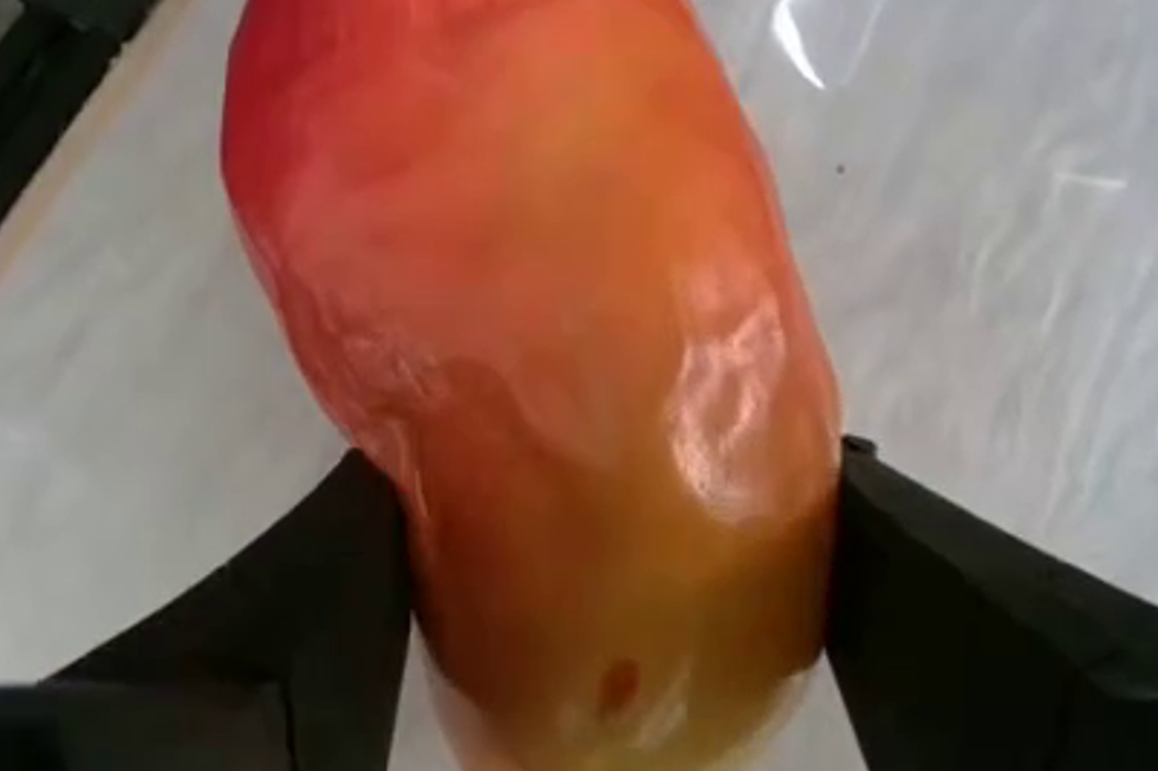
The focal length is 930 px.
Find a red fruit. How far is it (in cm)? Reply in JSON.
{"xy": [495, 168], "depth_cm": 8.7}
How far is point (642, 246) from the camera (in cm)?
8.6
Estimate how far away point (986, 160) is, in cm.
15.1
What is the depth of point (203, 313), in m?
0.147
